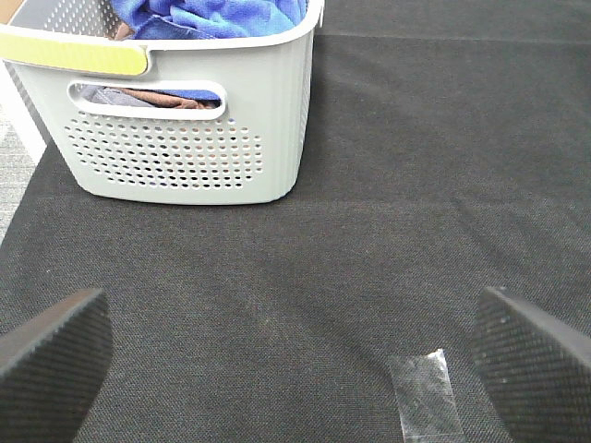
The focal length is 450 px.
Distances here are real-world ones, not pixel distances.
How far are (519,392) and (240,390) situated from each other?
0.281 meters

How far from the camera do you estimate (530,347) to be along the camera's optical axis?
9.7cm

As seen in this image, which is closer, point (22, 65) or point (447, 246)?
point (22, 65)

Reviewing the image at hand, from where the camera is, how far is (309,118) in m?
0.563

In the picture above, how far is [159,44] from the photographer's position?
12.31 inches

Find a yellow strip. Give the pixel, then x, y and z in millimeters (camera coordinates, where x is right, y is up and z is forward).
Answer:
(75, 55), at (-152, 101, 320)

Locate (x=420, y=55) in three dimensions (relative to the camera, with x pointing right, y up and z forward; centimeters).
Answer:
(18.3, 21.0, 66.1)

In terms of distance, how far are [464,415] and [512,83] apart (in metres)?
0.453

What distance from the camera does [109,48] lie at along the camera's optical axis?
313 millimetres

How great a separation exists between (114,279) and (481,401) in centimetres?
31.9

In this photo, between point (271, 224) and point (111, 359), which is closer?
point (111, 359)

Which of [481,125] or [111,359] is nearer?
[111,359]

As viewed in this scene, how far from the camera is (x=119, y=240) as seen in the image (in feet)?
1.436

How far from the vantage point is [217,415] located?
1.103 ft

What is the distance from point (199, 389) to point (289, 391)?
0.069 m

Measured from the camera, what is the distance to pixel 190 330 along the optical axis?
37.9cm

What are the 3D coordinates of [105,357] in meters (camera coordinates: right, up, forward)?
(-0.048, -0.040, 0.117)

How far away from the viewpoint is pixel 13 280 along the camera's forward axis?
1.340ft
